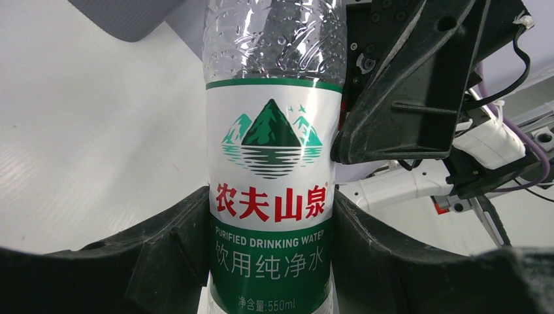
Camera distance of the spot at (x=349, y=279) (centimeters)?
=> 8.9 centimeters
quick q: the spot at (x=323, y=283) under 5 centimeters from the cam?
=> no
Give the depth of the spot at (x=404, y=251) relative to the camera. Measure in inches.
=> 2.7 inches
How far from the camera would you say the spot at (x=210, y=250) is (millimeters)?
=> 121 millimeters
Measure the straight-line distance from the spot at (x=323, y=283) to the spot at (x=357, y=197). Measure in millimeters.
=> 410 millimeters
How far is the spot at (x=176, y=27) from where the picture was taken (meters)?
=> 0.616 meters
